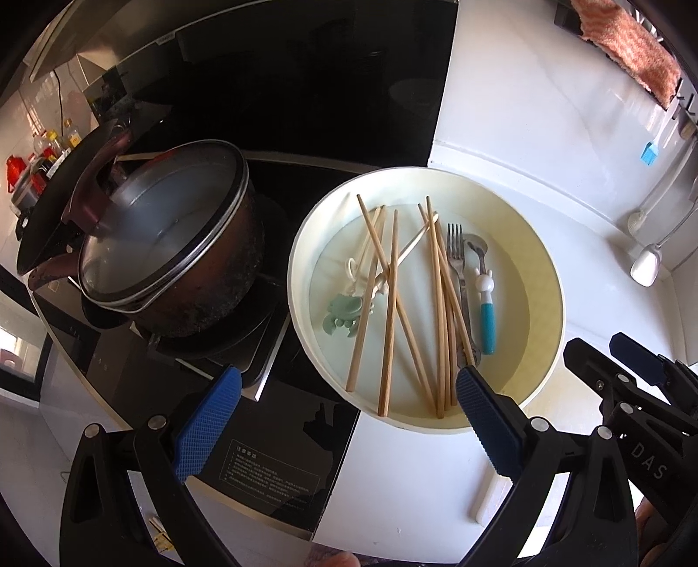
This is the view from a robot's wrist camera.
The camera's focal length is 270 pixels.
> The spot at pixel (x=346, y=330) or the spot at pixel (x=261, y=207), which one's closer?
The spot at pixel (x=346, y=330).
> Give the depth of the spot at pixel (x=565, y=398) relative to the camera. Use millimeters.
234 millimeters.
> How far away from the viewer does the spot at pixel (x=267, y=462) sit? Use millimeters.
232 millimeters.
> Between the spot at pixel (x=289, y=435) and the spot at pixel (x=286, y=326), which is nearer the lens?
The spot at pixel (x=289, y=435).
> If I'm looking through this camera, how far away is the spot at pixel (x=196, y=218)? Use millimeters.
279 millimeters.
